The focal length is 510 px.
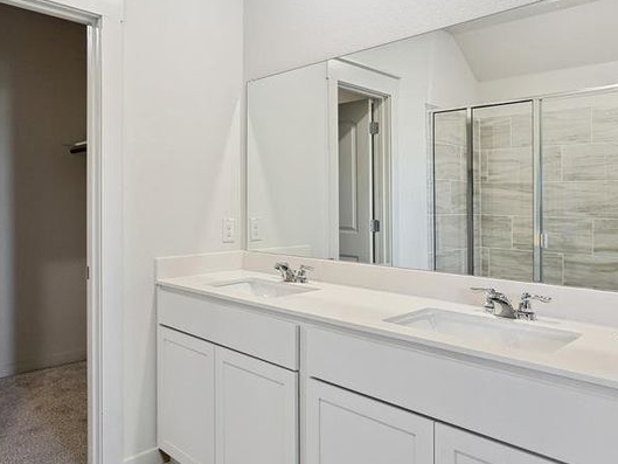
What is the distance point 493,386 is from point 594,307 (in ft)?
1.86

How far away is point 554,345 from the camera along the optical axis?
1.62m

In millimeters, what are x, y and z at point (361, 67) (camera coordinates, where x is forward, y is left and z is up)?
(2245, -218, 722)

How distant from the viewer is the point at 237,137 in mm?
2681

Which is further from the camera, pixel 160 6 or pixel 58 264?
pixel 58 264

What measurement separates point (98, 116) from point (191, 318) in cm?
96

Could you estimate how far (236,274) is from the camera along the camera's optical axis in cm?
257

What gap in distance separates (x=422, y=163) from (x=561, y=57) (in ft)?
1.87

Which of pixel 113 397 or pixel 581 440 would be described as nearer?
pixel 581 440

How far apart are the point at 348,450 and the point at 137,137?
1.53 meters

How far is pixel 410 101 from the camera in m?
2.10

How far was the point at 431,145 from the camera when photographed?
6.72 feet

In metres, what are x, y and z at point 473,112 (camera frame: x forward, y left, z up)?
(1.94, -0.58, 0.44)

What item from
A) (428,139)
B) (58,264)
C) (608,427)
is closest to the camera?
(608,427)

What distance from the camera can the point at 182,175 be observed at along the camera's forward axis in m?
2.41

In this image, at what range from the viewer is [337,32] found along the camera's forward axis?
232cm

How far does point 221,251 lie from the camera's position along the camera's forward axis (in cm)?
261

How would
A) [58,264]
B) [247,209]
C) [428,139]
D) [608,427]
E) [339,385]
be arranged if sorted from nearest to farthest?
[608,427]
[339,385]
[428,139]
[247,209]
[58,264]

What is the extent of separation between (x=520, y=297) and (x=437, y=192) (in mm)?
481

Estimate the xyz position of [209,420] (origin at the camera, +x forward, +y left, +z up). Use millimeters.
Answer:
(2061, 410, -758)

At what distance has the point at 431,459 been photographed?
1444 mm

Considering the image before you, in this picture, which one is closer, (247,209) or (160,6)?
(160,6)

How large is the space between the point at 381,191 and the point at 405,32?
650 millimetres
